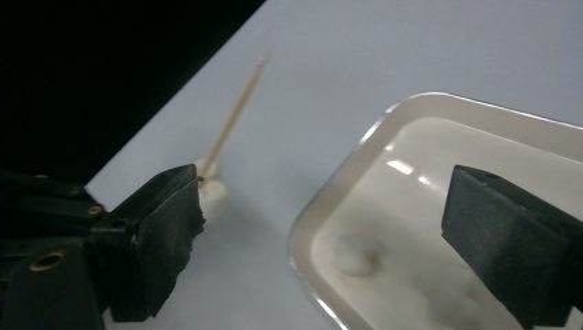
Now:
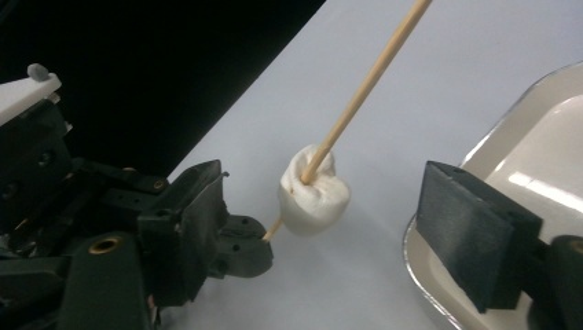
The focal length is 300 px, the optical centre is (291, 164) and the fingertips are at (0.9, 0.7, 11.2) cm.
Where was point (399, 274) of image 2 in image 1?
[284, 265]
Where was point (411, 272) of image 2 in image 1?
[294, 265]
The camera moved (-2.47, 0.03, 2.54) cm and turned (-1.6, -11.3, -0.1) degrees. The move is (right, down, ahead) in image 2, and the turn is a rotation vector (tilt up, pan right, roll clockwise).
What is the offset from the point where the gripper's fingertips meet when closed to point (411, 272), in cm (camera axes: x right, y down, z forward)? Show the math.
Match in image 1: (294, 265)
Lens distortion: small
With the camera's turn undone = (294, 265) rotated by (1.6, 11.3, 0.1) degrees = (354, 258)
Parallax in x = 354 - 411 = -57 px
Pixels from centre = 354 - 291 = 63 px
Depth = (focal length * move right - pixels from centre * move ahead) / parallax = (300 * (-2.47) - 63 * 2.54) / (-57) = (-741 - 160.02) / (-57) = -901.02 / (-57) = 15.8 cm
Right of the camera = (x - centre x) * depth / focal length = (411 - 291) * 15.8 / 300 = 6.3 cm
Down from the camera = (y - centre y) * depth / focal length = (272 - 164) * 15.8 / 300 = 5.7 cm
Offset = (right, down, depth) - fingertips = (6.3, 5.7, 15.8) - (0.9, 0.7, 11.2) = (5.4, 5.0, 4.6) cm
Between the fingers? no
